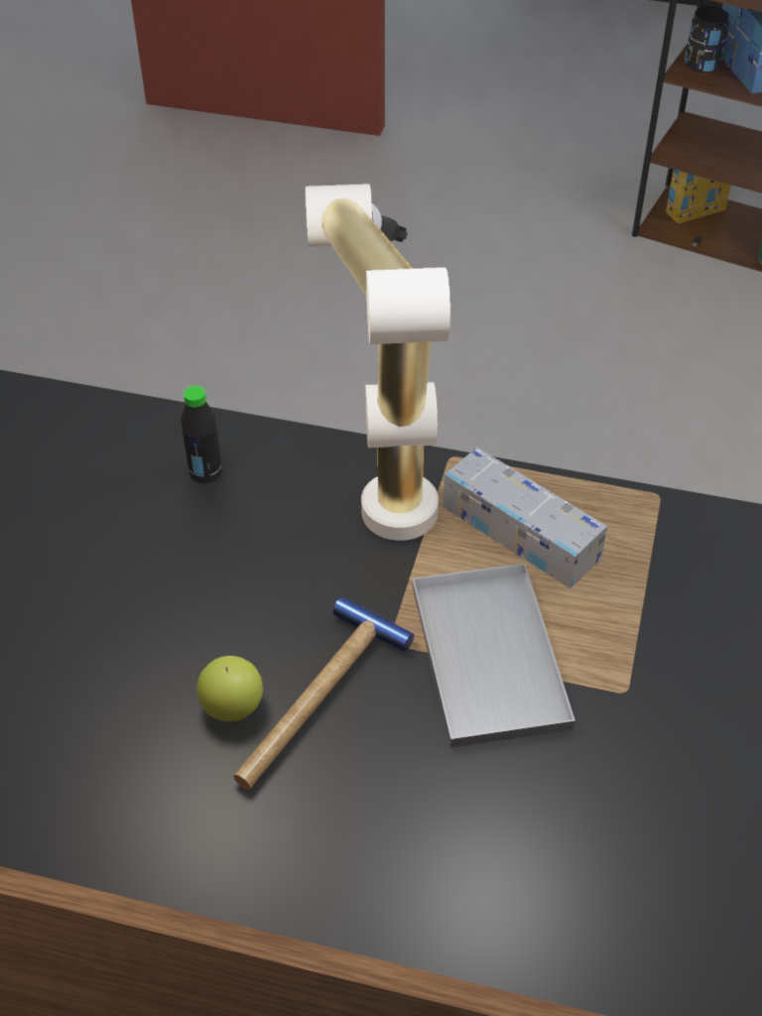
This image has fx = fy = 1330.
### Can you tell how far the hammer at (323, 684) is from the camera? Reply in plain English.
In camera coordinates, the hammer at (323, 684) has a depth of 1.66 meters.

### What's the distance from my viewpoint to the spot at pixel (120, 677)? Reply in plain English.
Measured from the camera, the spot at pixel (120, 677) is 1.70 meters away.

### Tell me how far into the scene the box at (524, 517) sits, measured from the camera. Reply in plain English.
The box at (524, 517) appears at a camera distance of 1.79 meters.

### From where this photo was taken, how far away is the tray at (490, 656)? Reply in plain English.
Along the camera's viewing axis, the tray at (490, 656) is 1.71 meters out.

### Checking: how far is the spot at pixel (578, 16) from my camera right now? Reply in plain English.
The camera sees the spot at pixel (578, 16) at a depth of 4.38 meters.

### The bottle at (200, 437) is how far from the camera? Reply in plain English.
The distance from the camera to the bottle at (200, 437) is 1.86 meters.

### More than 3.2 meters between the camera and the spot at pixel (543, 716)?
No.

